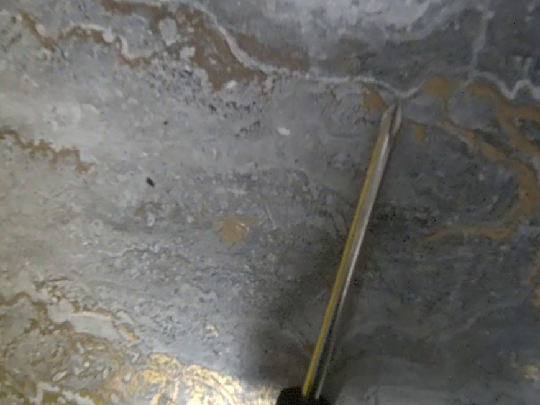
Query: Which of the spot at column 69, row 211 and the spot at column 451, row 222 is the camera farther from? Answer in a sentence.
Result: It would be the spot at column 69, row 211.
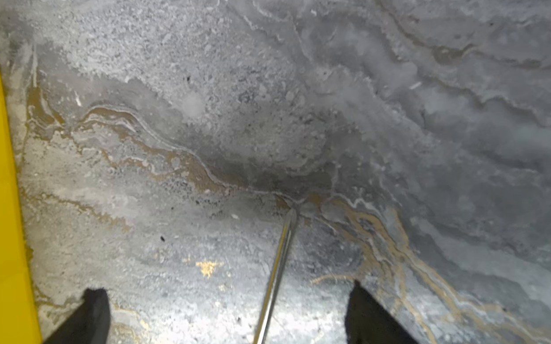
Query: Which of the spot at column 79, row 311 and the spot at column 273, row 291 is the camera farther from? Answer in a sentence.
Result: It would be the spot at column 273, row 291.
